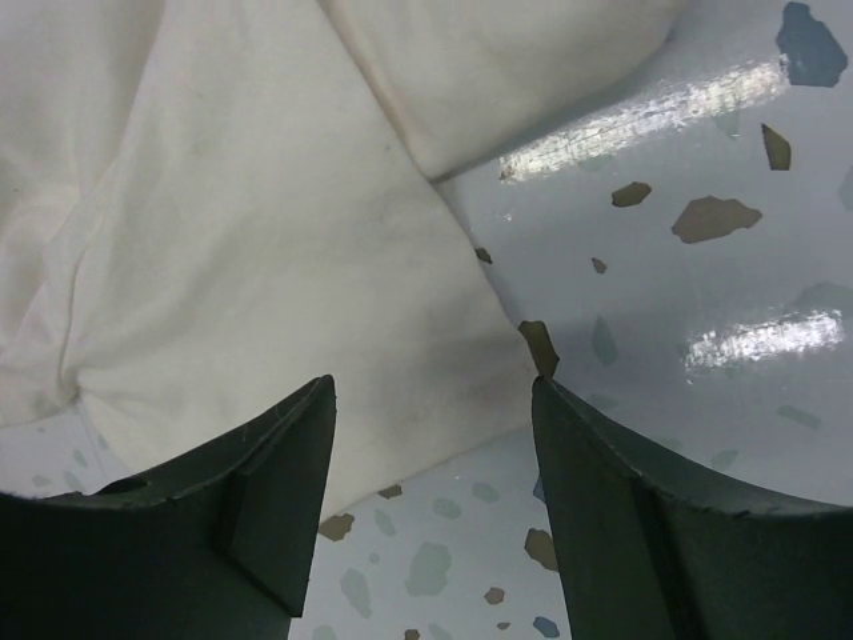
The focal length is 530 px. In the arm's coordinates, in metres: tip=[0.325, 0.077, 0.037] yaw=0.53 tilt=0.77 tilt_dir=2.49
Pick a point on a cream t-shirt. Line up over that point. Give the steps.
Cream t-shirt: at (267, 242)
Spot straight below the gripper: (460, 368)
Offset right in the image ≈ -0.071 m
Offset up in the image ≈ 0.041 m
Image right, in the arm's axes = (cos(yaw), sin(yaw)) = (cos(0.53), sin(0.53)) = (0.863, 0.506)
Image up, in the arm's axes = (-sin(yaw), cos(yaw)) = (-0.506, 0.863)
Move = offset right · image right + offset up · image up = -0.071 · (0.863, 0.506) + 0.041 · (-0.506, 0.863) = (-0.082, -0.001) m
Target = tip + move = (0.325, 0.077) + (-0.082, -0.001) = (0.243, 0.076) m
Distance to move = √((-0.082)² + (-0.001)²) = 0.082 m
Already lined up (within 0.02 m)? 0.082 ≥ 0.02, so no
